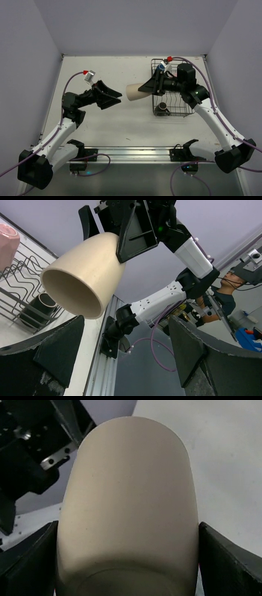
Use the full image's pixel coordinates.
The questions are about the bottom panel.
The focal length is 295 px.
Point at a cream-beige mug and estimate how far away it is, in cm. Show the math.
Location: (128, 512)
Edge pixels: (57, 528), (198, 528)
Size in the image = 198 - 57 = 141 px
True size ≈ 5.7 cm
Depth = focal length · true size / size in the image = 295 · 5.7 / 141 = 11.9 cm
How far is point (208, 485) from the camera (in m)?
0.531
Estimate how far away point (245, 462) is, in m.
0.469
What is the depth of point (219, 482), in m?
0.510
